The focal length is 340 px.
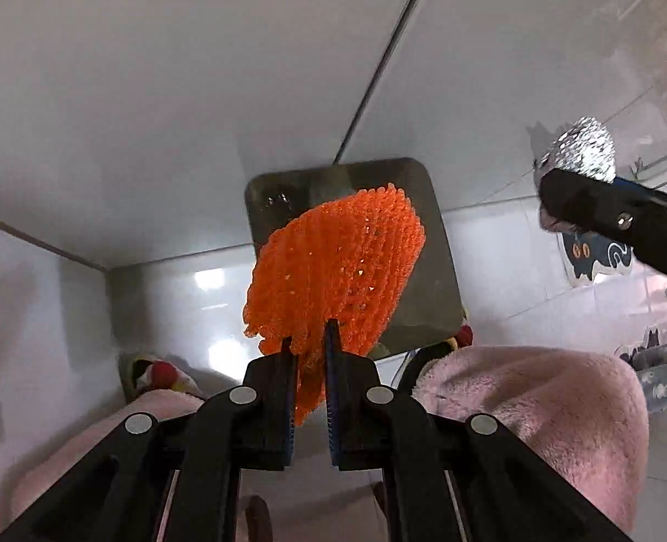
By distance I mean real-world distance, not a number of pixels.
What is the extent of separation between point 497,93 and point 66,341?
57.0cm

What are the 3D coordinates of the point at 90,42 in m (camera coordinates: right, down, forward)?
(-0.113, -0.105, 0.098)

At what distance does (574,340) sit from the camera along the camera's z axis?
775 millimetres

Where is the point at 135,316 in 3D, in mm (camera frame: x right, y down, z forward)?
(-372, 93, 558)

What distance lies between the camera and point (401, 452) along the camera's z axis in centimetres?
6.0

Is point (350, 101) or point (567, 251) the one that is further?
point (567, 251)

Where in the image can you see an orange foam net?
(340, 270)

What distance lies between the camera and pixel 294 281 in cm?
10.8

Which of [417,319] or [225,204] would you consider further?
[225,204]

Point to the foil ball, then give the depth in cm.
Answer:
(583, 150), 9.5 cm

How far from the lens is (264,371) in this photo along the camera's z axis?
0.303ft

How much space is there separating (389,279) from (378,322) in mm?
18

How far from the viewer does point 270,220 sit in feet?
0.98

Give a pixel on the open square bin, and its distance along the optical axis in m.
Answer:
(436, 277), 0.324 m

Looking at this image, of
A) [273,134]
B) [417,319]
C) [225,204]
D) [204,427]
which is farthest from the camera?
[225,204]

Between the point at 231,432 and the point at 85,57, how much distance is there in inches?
6.87

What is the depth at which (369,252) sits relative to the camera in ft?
0.42

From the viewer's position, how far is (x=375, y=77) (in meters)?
0.20

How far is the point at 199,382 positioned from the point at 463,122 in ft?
1.94

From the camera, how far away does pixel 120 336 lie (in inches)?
21.35
